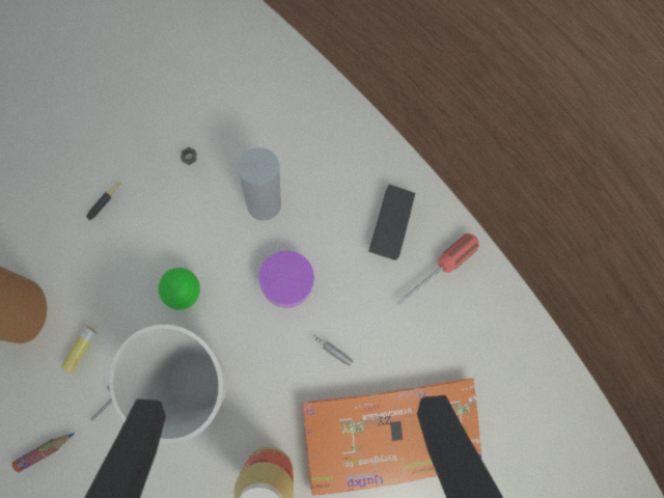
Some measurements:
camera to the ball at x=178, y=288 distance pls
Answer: 0.359 metres
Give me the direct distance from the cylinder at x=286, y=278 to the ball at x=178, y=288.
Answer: 0.097 metres
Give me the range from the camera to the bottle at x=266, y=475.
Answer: 0.269 metres
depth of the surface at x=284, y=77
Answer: 0.479 metres
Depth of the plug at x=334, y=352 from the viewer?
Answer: 0.387 metres
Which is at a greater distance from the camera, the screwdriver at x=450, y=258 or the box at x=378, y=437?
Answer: the screwdriver
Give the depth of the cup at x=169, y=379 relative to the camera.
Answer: 0.366 metres
